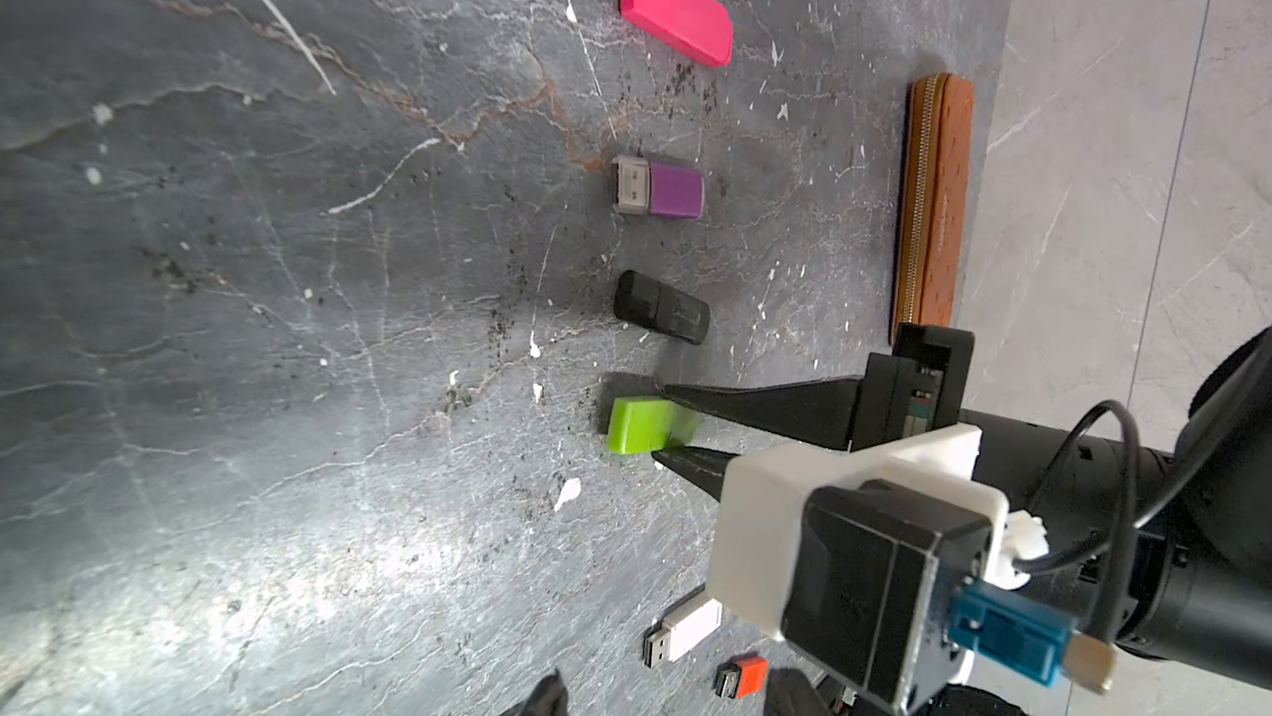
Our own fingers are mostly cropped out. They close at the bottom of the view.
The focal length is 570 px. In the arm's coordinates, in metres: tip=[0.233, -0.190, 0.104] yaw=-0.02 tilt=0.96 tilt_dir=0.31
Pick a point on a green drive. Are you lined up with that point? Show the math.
Green drive: pixel (639, 424)
Going straight down, the gripper lands at: (389, 552)
Gap right in the picture ≈ 0.090 m
Gap up in the picture ≈ 0.015 m
Picture right, in the arm's axes = (cos(yaw), sin(yaw)) = (cos(-0.02), sin(-0.02)) = (1.000, -0.020)
Picture up, in the arm's axes = (-sin(yaw), cos(yaw)) = (0.020, 1.000)
Move = gap right × picture right + gap up × picture up = 0.090 × (1.000, -0.020) + 0.015 × (0.020, 1.000) = (0.090, 0.013) m
New position = tip + move = (0.233, -0.190) + (0.090, 0.013) = (0.323, -0.177) m
Distance to move = √(0.090² + 0.013²) = 0.091 m
Lined up (within 0.02 m)? 0.091 ≥ 0.02, so no
